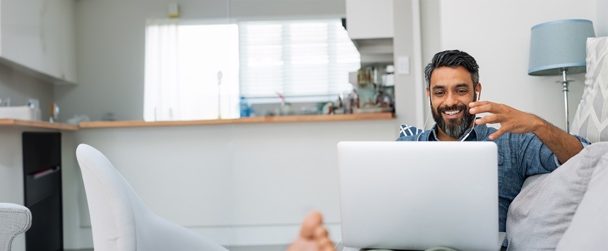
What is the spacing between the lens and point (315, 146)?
377 centimetres

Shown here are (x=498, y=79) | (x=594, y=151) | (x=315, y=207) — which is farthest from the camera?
(x=315, y=207)

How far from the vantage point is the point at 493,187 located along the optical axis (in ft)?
3.53

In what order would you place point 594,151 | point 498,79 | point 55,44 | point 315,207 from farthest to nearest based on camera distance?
point 55,44, point 315,207, point 498,79, point 594,151

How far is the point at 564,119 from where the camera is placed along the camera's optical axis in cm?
252

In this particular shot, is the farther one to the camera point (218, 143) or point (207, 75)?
point (207, 75)

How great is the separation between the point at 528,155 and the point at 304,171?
7.37 feet

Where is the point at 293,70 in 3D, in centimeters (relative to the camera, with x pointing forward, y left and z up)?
(559, 11, 58)

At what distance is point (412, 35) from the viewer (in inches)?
147

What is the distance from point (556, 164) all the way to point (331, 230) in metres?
2.29

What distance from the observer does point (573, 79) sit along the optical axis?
2.50 meters

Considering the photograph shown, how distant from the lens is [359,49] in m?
4.46

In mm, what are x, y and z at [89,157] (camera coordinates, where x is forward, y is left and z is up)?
(1411, 572, -86)

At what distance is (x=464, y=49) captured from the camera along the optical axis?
2.55m

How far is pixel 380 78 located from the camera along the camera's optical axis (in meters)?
4.85

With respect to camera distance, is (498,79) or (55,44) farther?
(55,44)

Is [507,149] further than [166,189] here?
No

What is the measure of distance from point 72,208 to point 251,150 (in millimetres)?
1355

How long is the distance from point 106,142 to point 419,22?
2.35 meters

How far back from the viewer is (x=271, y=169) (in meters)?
3.76

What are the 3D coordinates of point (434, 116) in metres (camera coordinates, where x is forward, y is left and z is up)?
(1.79, -0.44, 0.03)

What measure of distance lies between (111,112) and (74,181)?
4.95 ft

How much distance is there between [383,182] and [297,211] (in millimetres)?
2717
